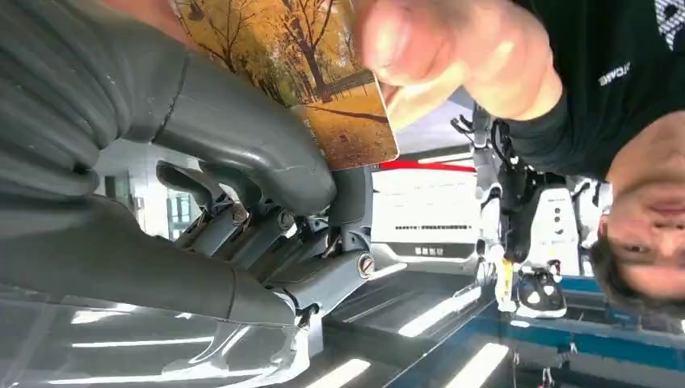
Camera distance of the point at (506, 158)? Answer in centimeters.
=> 169.0 centimeters
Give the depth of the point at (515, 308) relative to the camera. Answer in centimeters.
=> 170.6 centimeters
